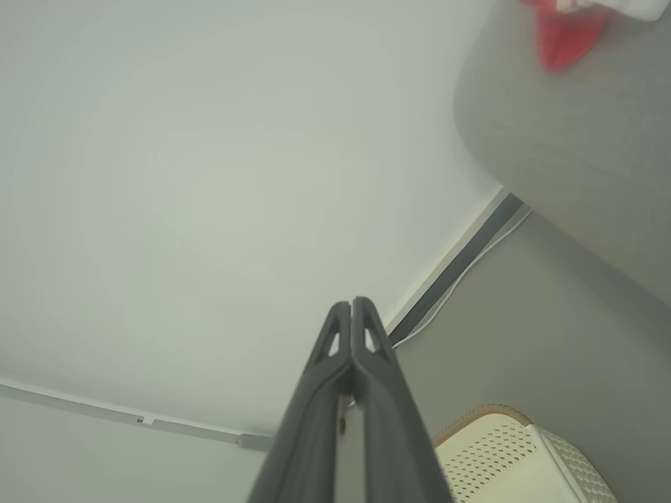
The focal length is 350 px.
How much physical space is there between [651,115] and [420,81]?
0.459 metres

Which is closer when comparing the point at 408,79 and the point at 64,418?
the point at 408,79

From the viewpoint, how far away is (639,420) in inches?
15.21

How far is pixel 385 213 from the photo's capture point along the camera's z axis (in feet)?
2.320

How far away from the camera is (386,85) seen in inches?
23.07

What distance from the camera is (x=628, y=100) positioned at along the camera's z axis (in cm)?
19.6

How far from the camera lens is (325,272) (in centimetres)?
76.3

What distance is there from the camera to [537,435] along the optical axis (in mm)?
337

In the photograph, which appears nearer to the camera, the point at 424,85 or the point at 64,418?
the point at 424,85

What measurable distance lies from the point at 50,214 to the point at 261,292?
1.314 ft

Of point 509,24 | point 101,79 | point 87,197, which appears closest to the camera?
point 509,24

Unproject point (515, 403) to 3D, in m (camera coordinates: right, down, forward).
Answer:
(0.299, 0.252, 0.539)

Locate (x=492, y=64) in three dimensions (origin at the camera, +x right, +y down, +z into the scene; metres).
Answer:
(0.160, -0.191, 0.357)

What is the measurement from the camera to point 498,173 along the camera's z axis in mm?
404

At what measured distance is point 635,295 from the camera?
455 mm

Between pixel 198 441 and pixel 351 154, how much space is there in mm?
855

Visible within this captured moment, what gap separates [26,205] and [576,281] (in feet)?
3.090

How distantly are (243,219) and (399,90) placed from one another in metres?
0.360

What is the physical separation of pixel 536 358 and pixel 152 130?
2.394 ft

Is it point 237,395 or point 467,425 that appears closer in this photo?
point 467,425

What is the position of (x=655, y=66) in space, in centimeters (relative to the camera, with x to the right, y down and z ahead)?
(17.6, -10.2, 18.3)

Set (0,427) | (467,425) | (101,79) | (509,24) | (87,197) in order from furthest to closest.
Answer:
(0,427)
(87,197)
(101,79)
(467,425)
(509,24)

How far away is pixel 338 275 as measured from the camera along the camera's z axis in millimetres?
772
